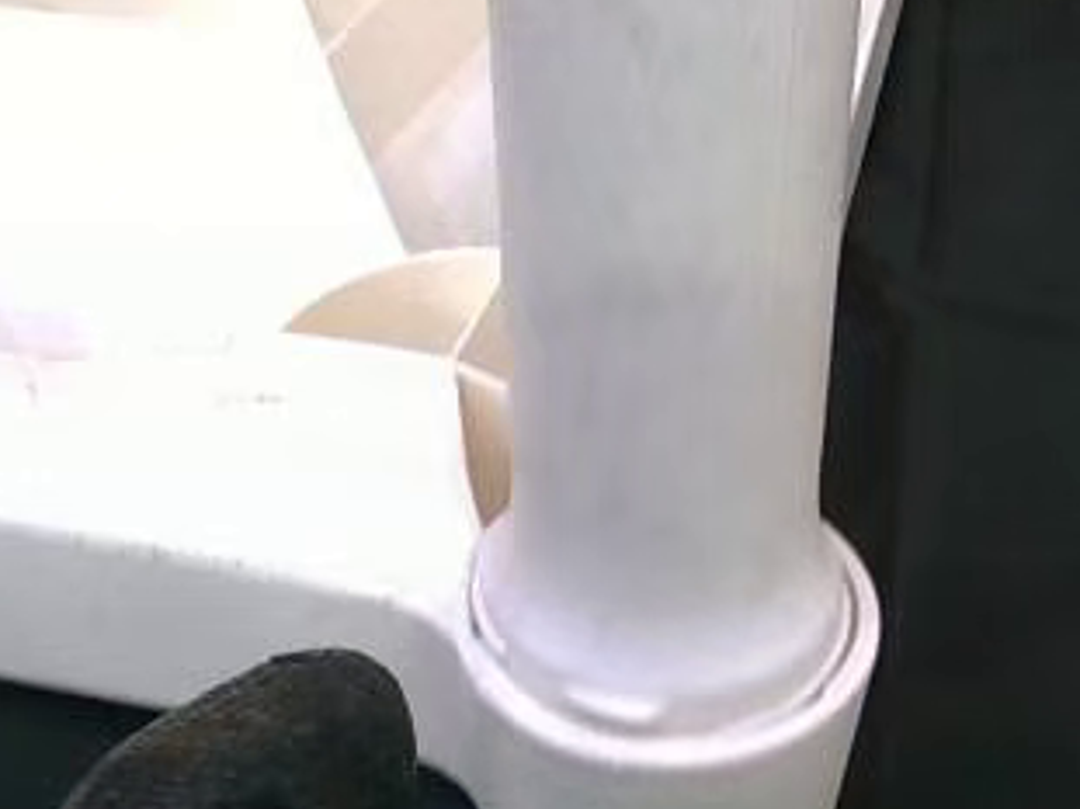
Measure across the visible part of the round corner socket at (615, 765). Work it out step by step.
Real span ≈ 5.6 cm
Endpoints: (476, 801), (863, 702)
Span in pixels = √((863 − 476)² + (801 − 702)²) = 399 px
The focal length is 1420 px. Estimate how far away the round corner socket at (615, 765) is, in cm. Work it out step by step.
Distance from the camera = focal length × real span ÷ span in pixels = 1420 × 5.6 ÷ 399 = 19.9 cm
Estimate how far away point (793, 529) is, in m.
0.174
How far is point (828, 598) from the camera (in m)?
0.182
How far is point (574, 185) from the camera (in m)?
0.141
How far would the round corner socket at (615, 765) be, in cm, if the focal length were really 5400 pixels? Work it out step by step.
Distance from the camera = focal length × real span ÷ span in pixels = 5400 × 5.6 ÷ 399 = 75.8 cm
